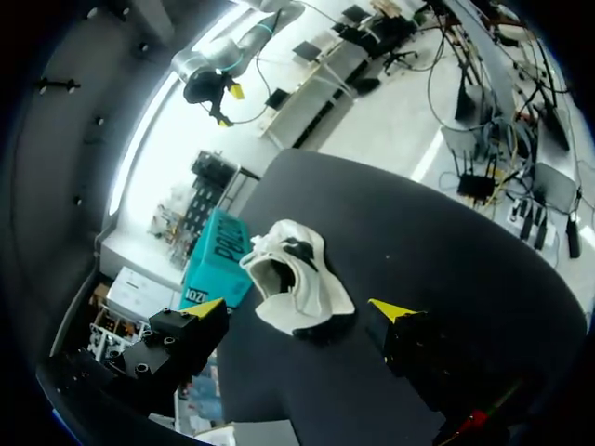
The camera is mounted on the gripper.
Tell me the distance between the point at (x=381, y=362) and the point at (x=207, y=375). (in cm) Tell me briefly.
approx 251.9 centimeters
What's the distance from my viewpoint to the point at (x=381, y=362)? (in cm) Answer in a sentence.
It's about 17.4 centimeters away.
How much farther away does the point at (x=304, y=272) sit than the point at (x=458, y=290)? (in cm) Tell me briefly.
Around 10.4 centimeters deeper.
